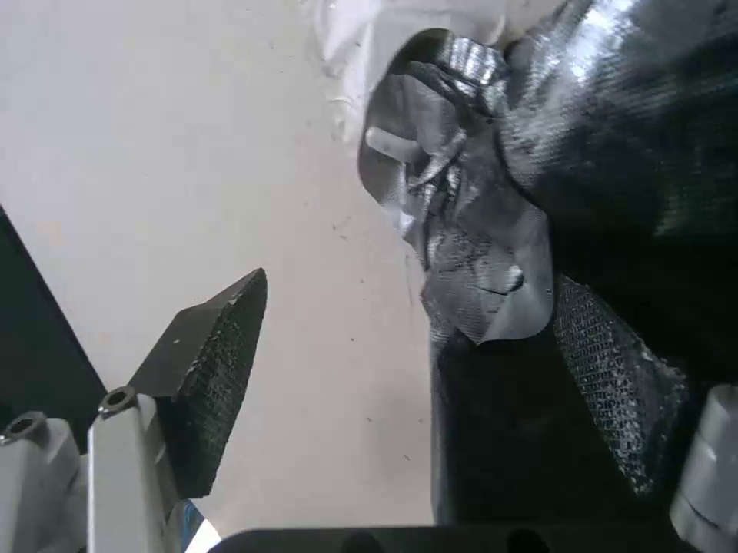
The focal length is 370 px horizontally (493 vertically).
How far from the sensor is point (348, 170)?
18.9 cm

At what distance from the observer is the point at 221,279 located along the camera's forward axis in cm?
29.9

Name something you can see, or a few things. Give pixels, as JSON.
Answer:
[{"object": "crumpled silver knot", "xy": [461, 253]}]
